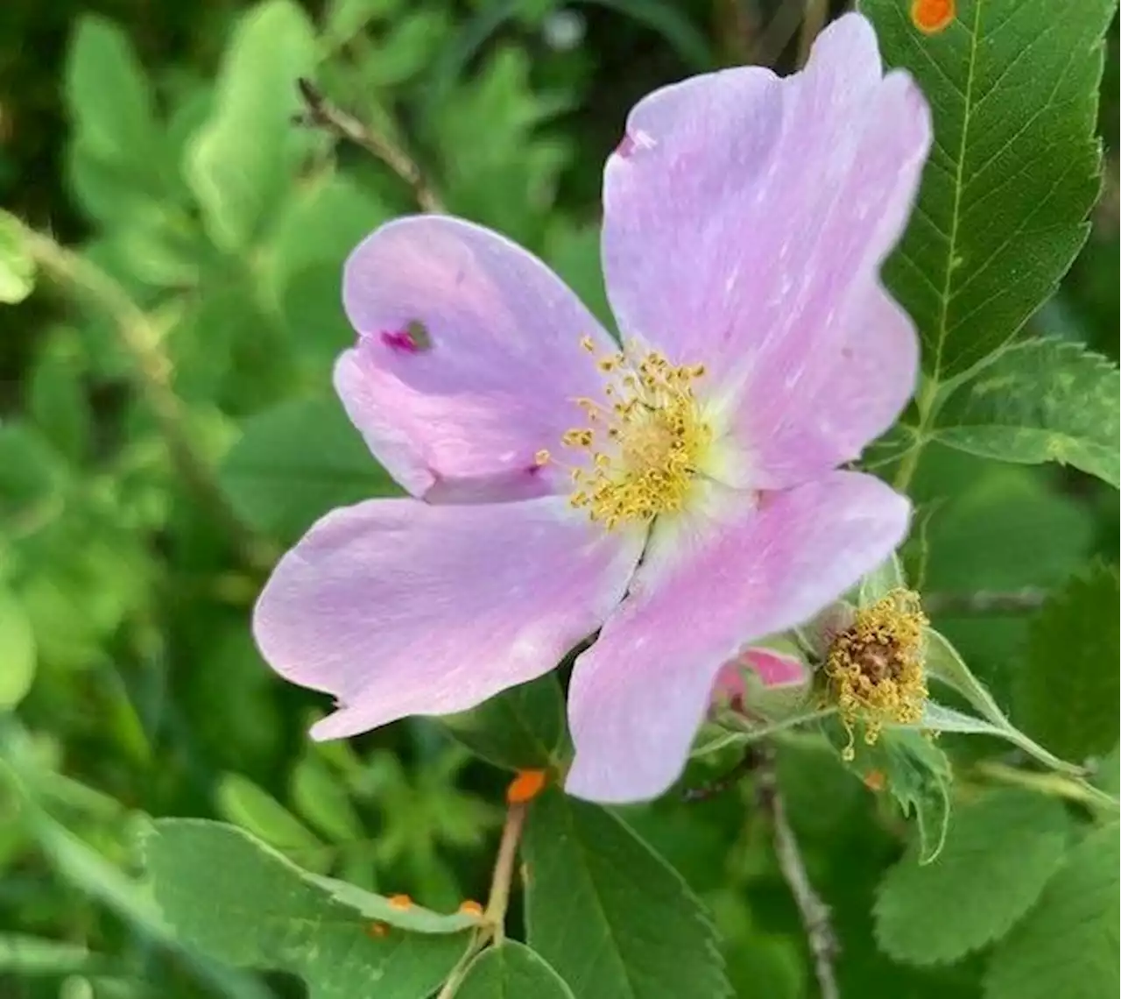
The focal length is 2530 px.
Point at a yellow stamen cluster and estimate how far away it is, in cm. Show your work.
Pixel: (638, 441)
Opposite edges: (609, 528), (663, 356)
Apparent size = √((663 − 609)² + (528 − 356)²) = 180 px
Actual size ≈ 1.3 cm
Distance = focal length × actual size ÷ apparent size = 2530 × 1.3 ÷ 180 = 18.3 cm
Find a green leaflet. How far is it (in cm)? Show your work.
Pixel: (972, 878)
Opposite edges: (884, 950), (1060, 804)
Apparent size = √((1060 − 884)² + (950 − 804)²) = 229 px
Actual size ≈ 1.6 cm
Distance = focal length × actual size ÷ apparent size = 2530 × 1.6 ÷ 229 = 17.7 cm
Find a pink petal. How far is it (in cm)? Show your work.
Pixel: (776, 244)
Opposite edges: (765, 72), (789, 482)
Apparent size = √((789 − 765)² + (482 − 72)²) = 411 px
Actual size ≈ 2.6 cm
Distance = focal length × actual size ÷ apparent size = 2530 × 2.6 ÷ 411 = 16.0 cm
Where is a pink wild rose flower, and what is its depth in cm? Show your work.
Pixel: (629, 429)
Opposite edges: (327, 738), (909, 82)
Apparent size = √((909 − 327)² + (738 − 82)²) = 877 px
Actual size ≈ 5.9 cm
Distance = focal length × actual size ÷ apparent size = 2530 × 5.9 ÷ 877 = 17.0 cm
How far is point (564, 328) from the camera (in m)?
0.18
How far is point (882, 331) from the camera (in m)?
0.15
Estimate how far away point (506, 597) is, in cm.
17.6
